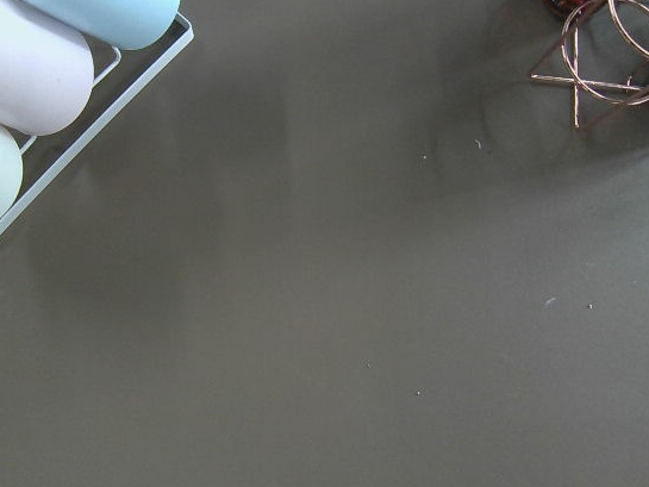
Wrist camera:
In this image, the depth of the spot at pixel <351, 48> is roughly forty-six centimetres.
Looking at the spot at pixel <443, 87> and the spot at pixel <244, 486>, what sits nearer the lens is the spot at pixel <244, 486>.
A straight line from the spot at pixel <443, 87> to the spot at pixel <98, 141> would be twenty-eight centimetres long.
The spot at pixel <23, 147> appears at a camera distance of forty-one centimetres.
